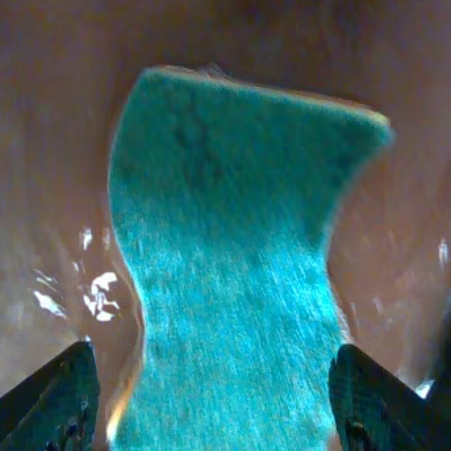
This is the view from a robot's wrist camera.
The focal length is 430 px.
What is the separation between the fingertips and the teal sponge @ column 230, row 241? 0.050 metres
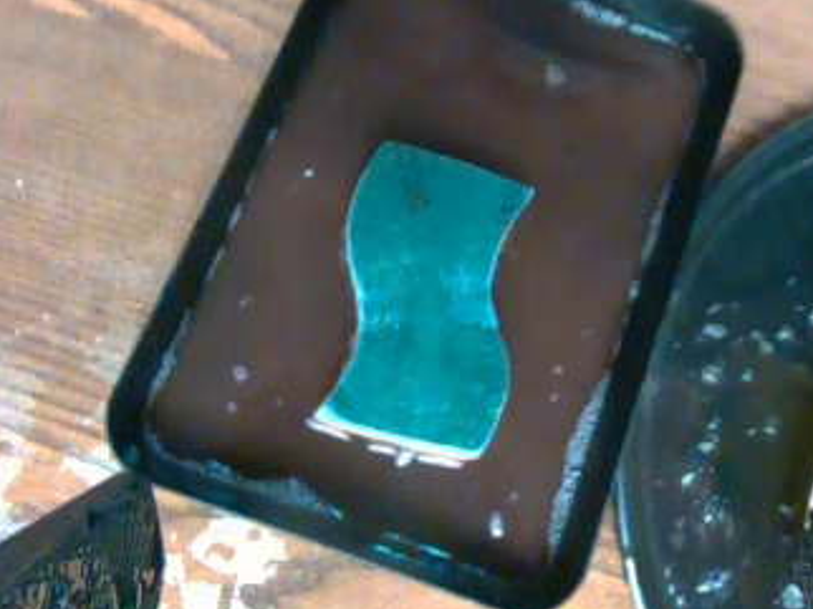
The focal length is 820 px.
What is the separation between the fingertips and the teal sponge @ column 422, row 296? 0.253 metres
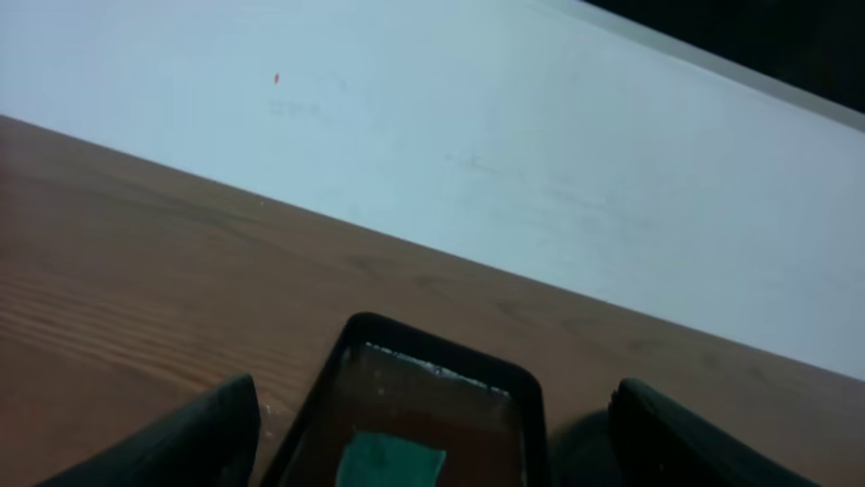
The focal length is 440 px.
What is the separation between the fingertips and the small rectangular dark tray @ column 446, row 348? 0.318 metres
